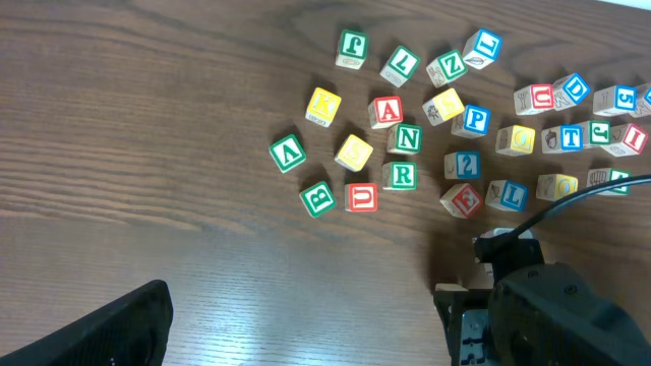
The distance between the lens and the spot at (558, 189) is 40 cm.
The spot at (82, 137) and the spot at (96, 198) are 7 cm apart.
Between the spot at (558, 189) and the spot at (153, 106), the distance is 48 cm.
The depth of the spot at (564, 159) is 43 cm.
